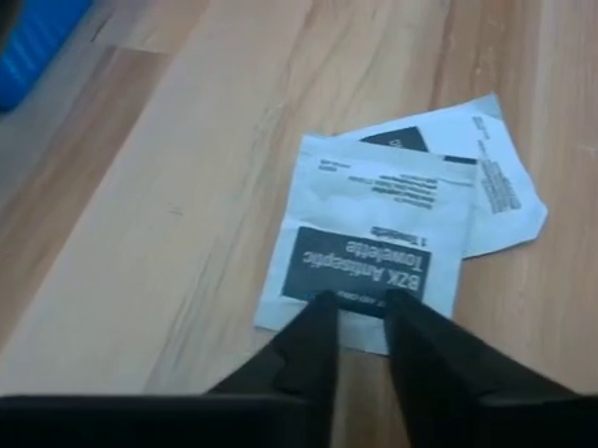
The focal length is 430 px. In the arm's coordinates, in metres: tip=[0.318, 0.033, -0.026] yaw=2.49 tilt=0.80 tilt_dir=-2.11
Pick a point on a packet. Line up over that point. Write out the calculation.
Packet: pixel (364, 238)
Spot straight below the gripper: (365, 312)
Offset right in the picture ≈ 0.001 m
Offset up in the picture ≈ 0.012 m
Picture right, in the arm's axes = (cos(yaw), sin(yaw)) = (cos(2.49), sin(2.49)) = (-0.795, 0.606)
Picture up, in the arm's axes = (-sin(yaw), cos(yaw)) = (-0.606, -0.795)
Move = offset right × picture right + offset up × picture up = 0.001 × (-0.795, 0.606) + 0.012 × (-0.606, -0.795) = (-0.008, -0.009) m
Goal = tip + move = (0.318, 0.033) + (-0.008, -0.009) = (0.310, 0.024) m
Length of the move = √((-0.008)² + (-0.009)²) = 0.012 m
Lined up to begin with (within 0.02 m)? 0.012 < 0.02, so yes
